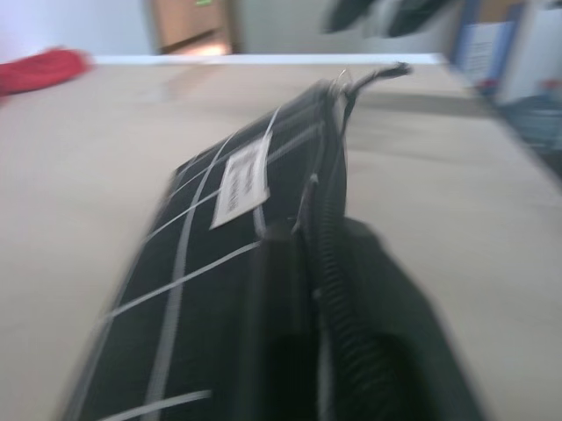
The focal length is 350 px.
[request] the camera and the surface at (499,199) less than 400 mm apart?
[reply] yes
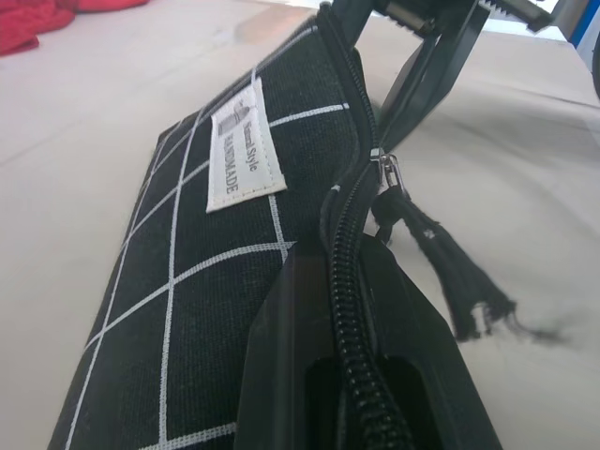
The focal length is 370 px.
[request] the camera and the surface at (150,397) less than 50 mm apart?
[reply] no
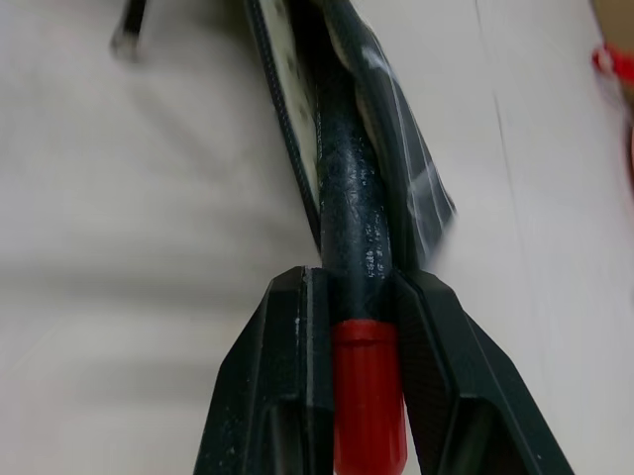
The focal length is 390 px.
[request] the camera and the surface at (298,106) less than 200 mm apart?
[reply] yes
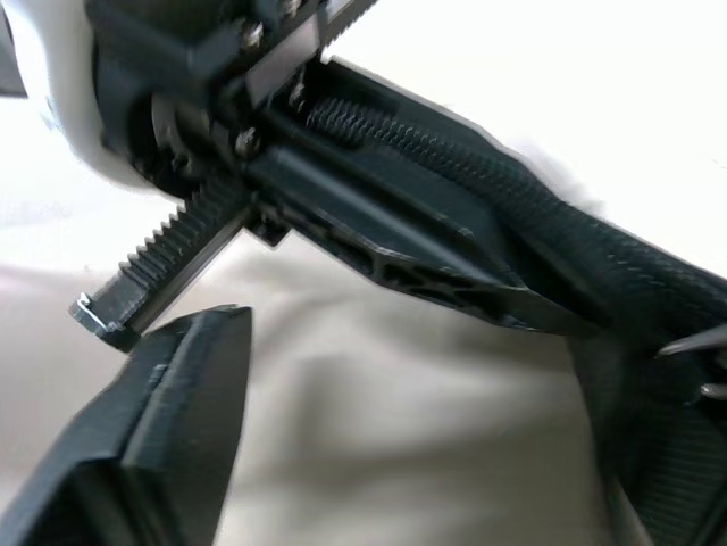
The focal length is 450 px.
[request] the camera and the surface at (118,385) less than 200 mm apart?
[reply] yes
